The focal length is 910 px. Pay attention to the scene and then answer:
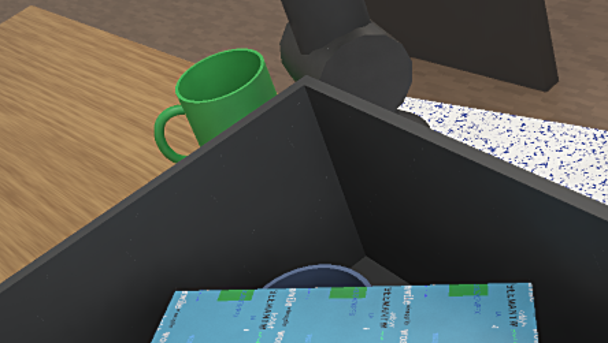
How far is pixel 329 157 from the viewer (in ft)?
2.196

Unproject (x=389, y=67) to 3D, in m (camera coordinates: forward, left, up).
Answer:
(0.707, -0.066, 0.081)

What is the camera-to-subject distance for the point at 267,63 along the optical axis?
8.675ft

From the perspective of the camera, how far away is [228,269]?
64.9 cm

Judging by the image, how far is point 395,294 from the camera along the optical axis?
0.515m

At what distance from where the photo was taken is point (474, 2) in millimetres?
2113

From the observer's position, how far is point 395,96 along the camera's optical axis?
0.722 meters

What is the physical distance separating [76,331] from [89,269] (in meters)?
0.044

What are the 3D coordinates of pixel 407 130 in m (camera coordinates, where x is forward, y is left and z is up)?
(0.554, -0.062, 0.025)

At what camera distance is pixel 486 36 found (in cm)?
215.6

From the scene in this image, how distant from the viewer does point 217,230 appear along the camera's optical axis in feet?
2.068

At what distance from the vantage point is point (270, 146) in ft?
2.077

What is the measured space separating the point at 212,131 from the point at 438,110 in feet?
0.699

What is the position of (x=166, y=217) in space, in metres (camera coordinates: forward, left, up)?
(0.601, 0.092, -0.031)

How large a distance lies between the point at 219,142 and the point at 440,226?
0.154 metres
